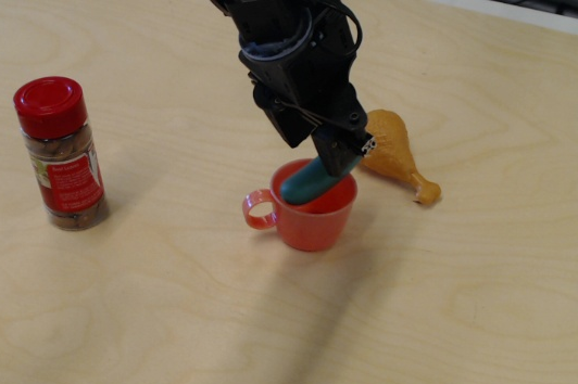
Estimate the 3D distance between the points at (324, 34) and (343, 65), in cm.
3.1
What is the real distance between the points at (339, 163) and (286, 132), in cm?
5.8
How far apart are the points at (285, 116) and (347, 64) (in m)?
0.063
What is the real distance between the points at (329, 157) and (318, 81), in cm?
4.6
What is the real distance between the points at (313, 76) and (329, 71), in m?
0.013
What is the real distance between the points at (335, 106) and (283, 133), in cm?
7.4
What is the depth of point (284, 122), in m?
0.426
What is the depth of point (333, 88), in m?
0.368
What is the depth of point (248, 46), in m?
0.340
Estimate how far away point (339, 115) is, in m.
0.359
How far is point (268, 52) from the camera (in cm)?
33.5
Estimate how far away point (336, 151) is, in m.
0.379
